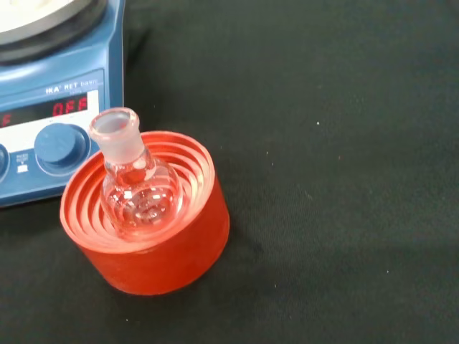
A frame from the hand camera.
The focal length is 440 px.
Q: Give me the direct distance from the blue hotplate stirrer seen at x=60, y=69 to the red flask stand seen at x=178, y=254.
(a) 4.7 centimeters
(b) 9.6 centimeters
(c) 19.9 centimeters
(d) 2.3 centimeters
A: c
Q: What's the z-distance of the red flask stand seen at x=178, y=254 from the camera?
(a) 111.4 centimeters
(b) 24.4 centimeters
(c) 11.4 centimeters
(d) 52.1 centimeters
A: b
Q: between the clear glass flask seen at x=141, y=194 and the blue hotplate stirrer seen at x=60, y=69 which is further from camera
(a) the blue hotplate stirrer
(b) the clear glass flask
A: a
